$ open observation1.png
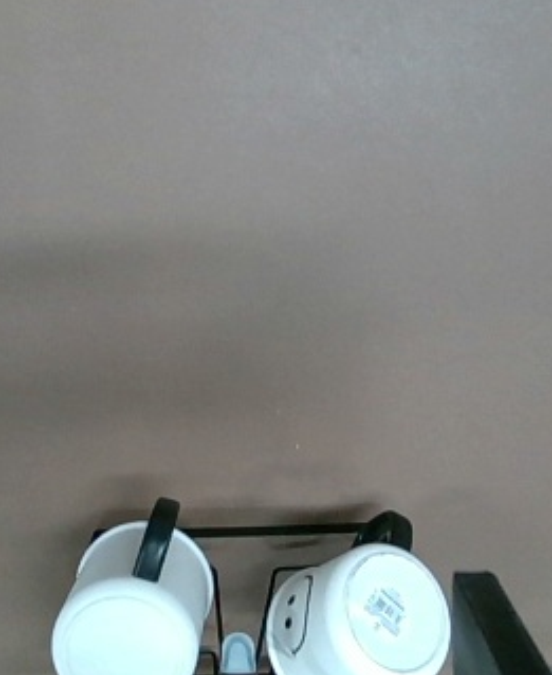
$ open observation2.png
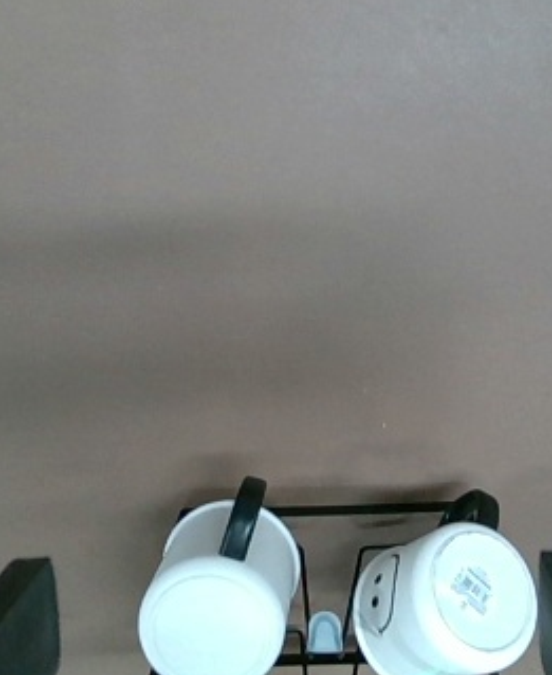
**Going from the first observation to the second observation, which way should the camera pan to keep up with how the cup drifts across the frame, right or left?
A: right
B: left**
A

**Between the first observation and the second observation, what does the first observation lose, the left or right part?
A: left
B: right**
A

